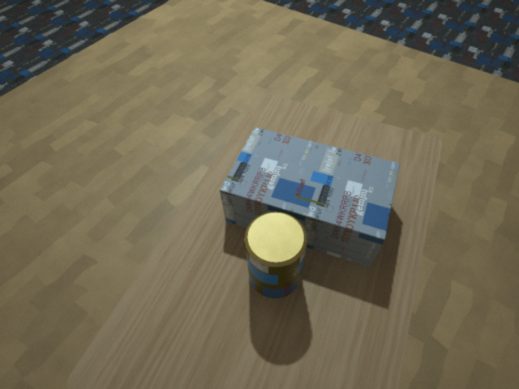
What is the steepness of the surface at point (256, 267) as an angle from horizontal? 90°.
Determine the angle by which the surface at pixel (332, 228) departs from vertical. 0°.
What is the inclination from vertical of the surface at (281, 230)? 90°.
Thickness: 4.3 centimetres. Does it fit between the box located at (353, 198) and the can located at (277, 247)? No.
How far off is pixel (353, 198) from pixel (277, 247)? 13.8 centimetres.
